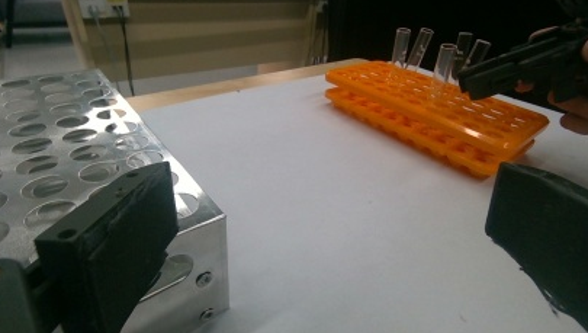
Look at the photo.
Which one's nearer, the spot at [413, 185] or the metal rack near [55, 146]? The metal rack near [55, 146].
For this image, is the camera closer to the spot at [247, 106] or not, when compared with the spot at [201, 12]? Yes.
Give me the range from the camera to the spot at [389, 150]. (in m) Approx. 0.359 m.
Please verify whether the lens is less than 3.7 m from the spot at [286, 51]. Yes.
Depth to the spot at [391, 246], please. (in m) Approx. 0.236 m.
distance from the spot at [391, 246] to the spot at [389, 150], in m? Approx. 0.150 m.
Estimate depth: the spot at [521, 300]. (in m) Approx. 0.204 m.
